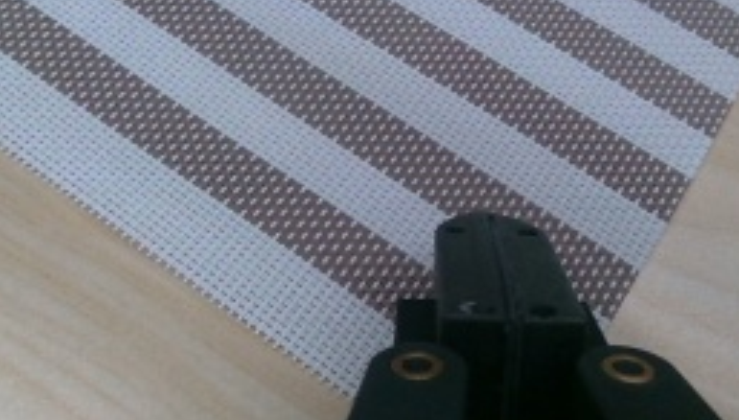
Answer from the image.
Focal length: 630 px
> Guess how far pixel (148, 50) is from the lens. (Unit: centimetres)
I'd estimate 13.4 centimetres.
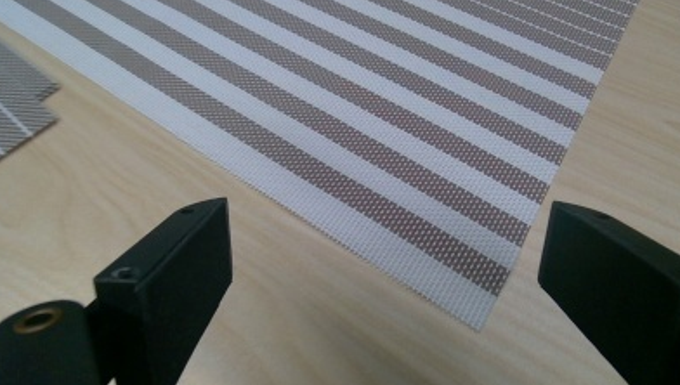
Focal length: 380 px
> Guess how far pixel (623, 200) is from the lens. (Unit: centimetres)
I'd estimate 15.7 centimetres.
